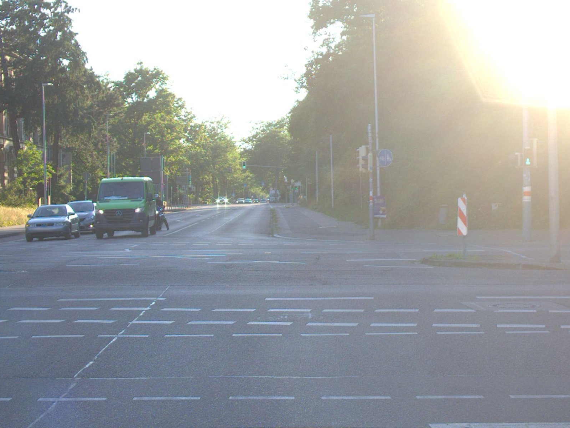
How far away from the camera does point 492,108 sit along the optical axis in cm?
4435

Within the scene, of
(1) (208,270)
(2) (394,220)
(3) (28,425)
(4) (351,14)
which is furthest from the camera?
(4) (351,14)

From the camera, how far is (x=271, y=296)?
18.0 meters

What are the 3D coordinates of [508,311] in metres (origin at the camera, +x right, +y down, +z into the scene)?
(2.82, 1.22, 15.34)

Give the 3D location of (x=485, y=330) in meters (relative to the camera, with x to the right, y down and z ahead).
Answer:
(2.22, 1.28, 13.49)

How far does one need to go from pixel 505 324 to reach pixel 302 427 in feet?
21.5

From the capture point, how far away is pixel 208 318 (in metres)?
15.0

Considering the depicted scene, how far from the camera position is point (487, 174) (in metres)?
45.9

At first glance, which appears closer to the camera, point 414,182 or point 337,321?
point 337,321

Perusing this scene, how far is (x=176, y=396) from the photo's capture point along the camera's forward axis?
365 inches

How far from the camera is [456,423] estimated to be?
8081 mm

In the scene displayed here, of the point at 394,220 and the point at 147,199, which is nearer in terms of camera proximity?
the point at 147,199

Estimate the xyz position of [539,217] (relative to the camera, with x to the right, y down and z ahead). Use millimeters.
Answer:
(9255, 133, 44203)

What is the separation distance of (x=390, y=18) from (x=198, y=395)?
151 ft

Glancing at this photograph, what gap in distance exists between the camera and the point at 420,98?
5157 centimetres

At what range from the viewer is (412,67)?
53.2 metres

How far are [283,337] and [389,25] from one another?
130ft

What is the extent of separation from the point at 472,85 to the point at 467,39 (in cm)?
502

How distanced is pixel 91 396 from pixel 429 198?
3898 centimetres

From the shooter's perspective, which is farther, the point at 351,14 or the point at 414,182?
the point at 351,14

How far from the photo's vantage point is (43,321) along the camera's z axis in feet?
48.8

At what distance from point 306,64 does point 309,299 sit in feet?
121

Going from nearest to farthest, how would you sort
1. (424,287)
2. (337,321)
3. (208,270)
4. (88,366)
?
(88,366), (337,321), (424,287), (208,270)
